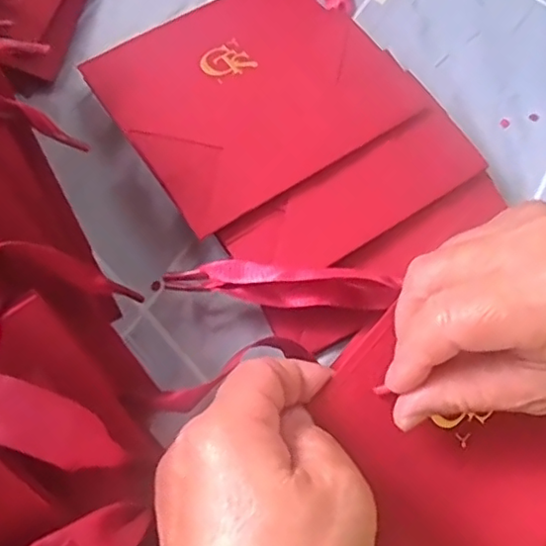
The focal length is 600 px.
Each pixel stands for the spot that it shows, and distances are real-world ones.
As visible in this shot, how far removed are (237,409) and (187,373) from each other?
0.092 meters

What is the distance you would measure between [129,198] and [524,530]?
24.7 centimetres

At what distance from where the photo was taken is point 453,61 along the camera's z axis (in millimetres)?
367

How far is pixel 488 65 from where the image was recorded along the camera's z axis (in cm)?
36.6

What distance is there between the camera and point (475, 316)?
7.80 inches

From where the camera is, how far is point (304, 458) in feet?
0.638

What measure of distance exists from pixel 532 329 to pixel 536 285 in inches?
0.57

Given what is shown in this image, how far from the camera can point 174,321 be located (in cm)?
29.7

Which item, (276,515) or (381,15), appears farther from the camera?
(381,15)

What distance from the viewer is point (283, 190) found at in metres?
0.296

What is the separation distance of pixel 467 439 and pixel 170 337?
14.3 cm

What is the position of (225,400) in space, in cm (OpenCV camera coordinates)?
(-1.6, 4.3, 20.6)

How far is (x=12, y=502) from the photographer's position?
0.180 meters

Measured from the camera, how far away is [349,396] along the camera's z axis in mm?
249

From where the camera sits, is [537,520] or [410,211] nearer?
[537,520]

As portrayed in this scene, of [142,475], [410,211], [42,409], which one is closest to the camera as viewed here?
[42,409]

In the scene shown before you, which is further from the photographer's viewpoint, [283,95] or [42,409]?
[283,95]

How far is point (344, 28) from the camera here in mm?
336

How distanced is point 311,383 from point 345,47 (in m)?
0.188

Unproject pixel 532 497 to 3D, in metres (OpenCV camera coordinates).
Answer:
(0.112, 0.096, 0.259)

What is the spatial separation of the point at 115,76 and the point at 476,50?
220 millimetres

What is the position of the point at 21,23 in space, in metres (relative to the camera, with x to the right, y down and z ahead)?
(-0.144, -0.144, 0.348)

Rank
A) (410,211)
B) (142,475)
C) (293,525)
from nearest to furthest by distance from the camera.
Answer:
(293,525), (142,475), (410,211)
